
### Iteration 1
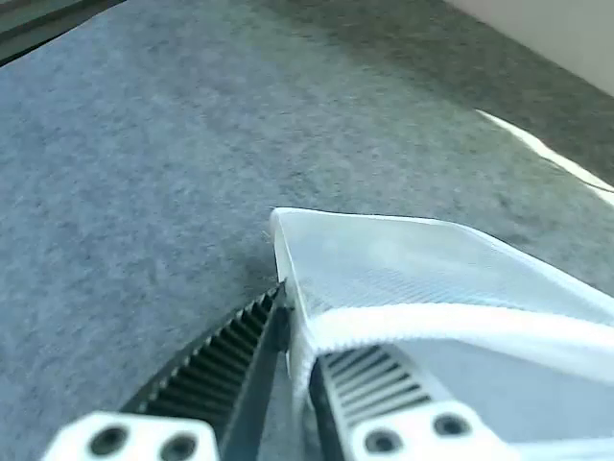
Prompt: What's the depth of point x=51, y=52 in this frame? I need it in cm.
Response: 41.3 centimeters.


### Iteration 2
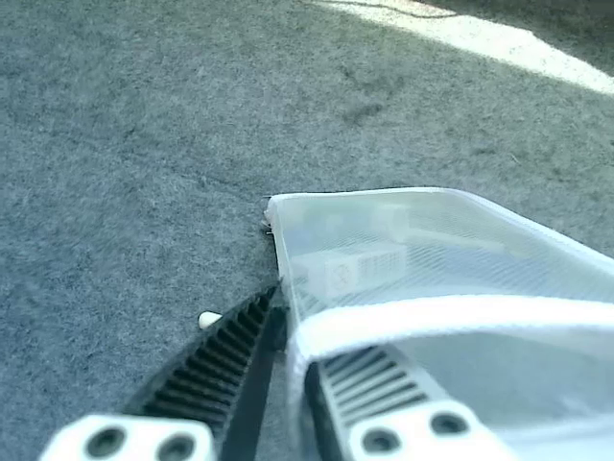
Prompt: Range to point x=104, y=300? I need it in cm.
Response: 29.0 centimeters.


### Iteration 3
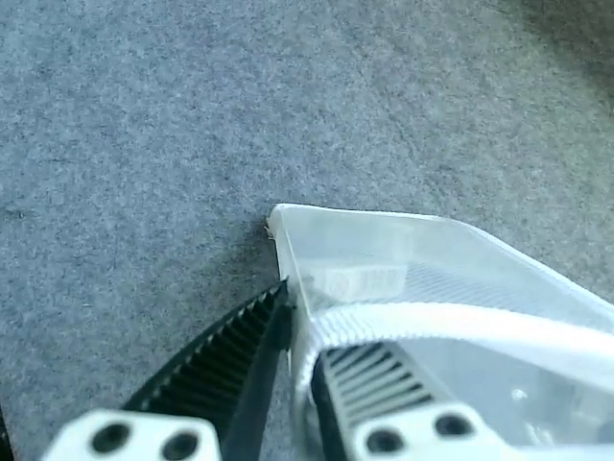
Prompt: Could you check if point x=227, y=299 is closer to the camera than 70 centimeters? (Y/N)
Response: Y.

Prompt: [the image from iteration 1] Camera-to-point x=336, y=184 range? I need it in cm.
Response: 35.8 centimeters.

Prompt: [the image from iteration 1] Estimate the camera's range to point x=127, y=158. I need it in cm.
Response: 35.8 centimeters.

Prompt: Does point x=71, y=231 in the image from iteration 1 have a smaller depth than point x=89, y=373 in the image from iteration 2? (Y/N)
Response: N.

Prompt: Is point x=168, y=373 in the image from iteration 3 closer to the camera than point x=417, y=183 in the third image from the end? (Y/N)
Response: Y.

